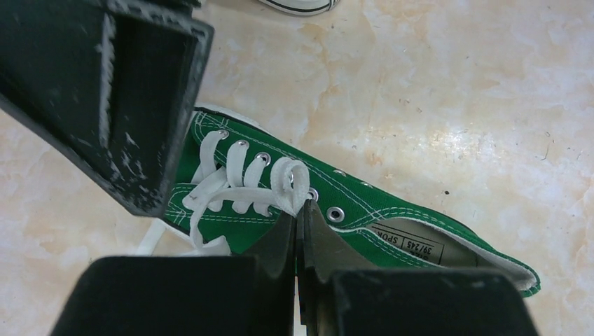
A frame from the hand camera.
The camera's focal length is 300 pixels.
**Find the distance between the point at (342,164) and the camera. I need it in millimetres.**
About 224 millimetres

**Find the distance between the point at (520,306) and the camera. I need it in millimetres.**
About 31 millimetres

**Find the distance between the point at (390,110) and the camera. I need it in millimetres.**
About 227 millimetres

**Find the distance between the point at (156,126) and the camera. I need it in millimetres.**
About 103 millimetres

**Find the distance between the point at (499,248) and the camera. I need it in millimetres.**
About 204 millimetres

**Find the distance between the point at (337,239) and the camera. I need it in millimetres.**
About 98 millimetres

